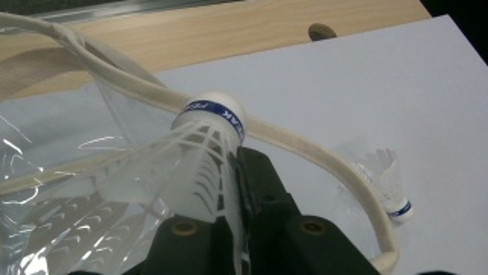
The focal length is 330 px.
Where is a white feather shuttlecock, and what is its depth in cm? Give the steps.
Pixel: (382, 161)
Edges: (372, 153), (406, 221)
Span in pixels = √((406 - 372)² + (221 - 153)²) = 76 px
Real span ≈ 8.1 cm
Distance = focal length · real span / span in pixels = 330 · 8.1 / 76 = 35.2 cm
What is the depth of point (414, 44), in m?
0.502
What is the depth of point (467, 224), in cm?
39.5
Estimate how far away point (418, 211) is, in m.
0.385
